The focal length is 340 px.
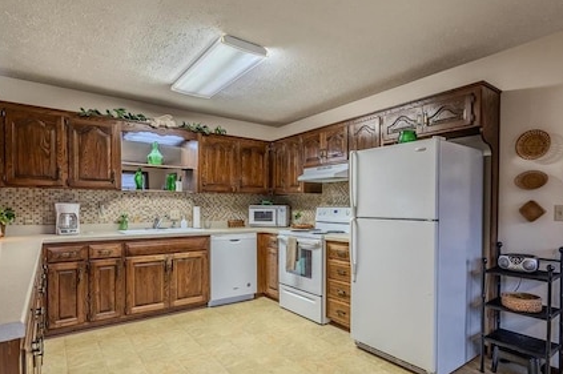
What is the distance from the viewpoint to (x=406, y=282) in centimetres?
243

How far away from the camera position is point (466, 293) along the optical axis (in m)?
2.47

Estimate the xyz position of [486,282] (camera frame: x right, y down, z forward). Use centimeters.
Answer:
(167, 78, 256)

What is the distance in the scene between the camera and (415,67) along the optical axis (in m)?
3.05

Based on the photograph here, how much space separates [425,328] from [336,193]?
2.30m

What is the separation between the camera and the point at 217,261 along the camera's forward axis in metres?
4.06

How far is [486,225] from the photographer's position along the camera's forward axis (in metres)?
2.69

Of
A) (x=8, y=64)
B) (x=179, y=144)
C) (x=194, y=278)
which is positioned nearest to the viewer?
(x=8, y=64)

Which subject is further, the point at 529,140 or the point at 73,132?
the point at 73,132

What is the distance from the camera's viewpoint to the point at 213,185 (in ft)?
14.7

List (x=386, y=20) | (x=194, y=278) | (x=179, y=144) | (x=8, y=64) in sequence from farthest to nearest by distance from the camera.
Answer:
(x=179, y=144) → (x=194, y=278) → (x=8, y=64) → (x=386, y=20)

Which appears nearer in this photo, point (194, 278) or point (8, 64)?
point (8, 64)

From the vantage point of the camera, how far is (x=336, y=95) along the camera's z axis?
154 inches

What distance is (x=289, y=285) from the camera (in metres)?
3.86

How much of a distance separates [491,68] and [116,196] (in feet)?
13.4

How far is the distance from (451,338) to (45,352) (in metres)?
3.33

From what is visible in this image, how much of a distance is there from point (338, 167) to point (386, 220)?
1234mm

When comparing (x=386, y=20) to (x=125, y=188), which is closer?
(x=386, y=20)

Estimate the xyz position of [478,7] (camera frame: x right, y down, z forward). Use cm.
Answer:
(124, -111, 211)

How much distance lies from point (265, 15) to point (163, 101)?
2.36m

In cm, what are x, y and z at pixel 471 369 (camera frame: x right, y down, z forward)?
(148, 141, 239)

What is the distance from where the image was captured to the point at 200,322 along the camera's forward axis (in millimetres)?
3508

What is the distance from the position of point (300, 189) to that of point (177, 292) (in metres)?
1.95
